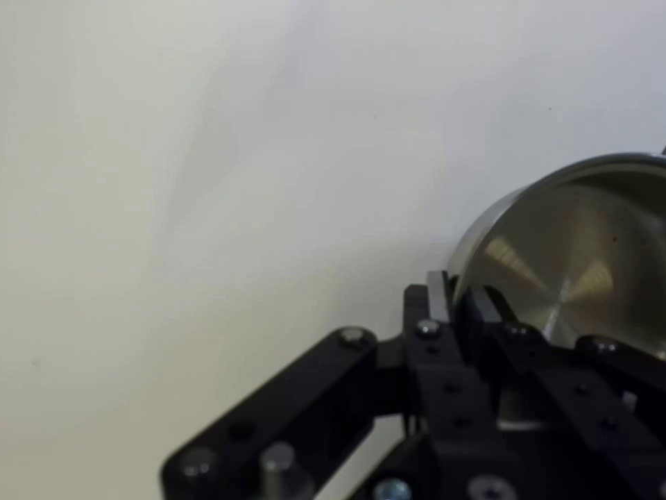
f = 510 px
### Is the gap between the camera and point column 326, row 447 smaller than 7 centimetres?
Nope

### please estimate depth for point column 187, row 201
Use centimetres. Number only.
24.5

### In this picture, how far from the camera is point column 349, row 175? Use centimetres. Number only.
23.2

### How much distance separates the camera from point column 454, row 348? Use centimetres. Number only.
11.9

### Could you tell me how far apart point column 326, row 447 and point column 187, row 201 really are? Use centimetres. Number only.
16.9

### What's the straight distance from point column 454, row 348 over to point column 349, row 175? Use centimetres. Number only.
12.8

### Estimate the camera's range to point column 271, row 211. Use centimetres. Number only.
23.9

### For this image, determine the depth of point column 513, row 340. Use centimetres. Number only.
12.4

